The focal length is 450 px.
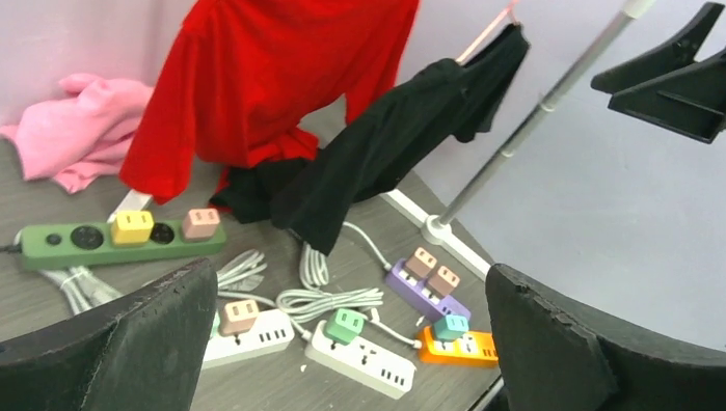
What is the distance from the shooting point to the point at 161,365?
0.105 m

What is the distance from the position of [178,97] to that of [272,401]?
387 mm

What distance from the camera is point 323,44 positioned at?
62.3cm

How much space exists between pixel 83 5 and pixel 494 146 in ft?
2.420

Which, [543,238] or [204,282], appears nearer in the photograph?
[204,282]

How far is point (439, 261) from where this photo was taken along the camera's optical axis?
2.890 ft

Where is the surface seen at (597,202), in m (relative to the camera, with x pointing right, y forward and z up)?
(0.429, 0.821, 0.004)

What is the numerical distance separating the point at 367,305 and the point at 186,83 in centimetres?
41.0

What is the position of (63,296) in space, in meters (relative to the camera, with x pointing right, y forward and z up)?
(-0.365, 0.536, -0.111)

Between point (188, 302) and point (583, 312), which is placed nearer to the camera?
point (583, 312)

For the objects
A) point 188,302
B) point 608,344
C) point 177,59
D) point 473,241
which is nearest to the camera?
point 608,344

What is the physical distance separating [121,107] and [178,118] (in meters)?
0.210

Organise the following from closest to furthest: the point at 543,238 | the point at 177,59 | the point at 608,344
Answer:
1. the point at 608,344
2. the point at 177,59
3. the point at 543,238

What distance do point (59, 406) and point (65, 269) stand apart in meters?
0.573

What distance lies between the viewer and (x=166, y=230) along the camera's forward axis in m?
0.614

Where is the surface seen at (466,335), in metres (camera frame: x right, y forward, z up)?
(0.172, 0.741, -0.216)

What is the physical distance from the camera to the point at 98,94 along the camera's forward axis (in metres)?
0.629

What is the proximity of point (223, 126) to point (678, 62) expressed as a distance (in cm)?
51.4

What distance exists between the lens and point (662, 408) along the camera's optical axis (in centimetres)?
6.3

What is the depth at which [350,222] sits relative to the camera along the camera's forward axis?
84.1cm

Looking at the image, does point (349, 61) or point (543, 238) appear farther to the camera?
point (543, 238)

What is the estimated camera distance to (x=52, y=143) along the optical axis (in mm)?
606

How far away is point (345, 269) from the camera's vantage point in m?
0.760
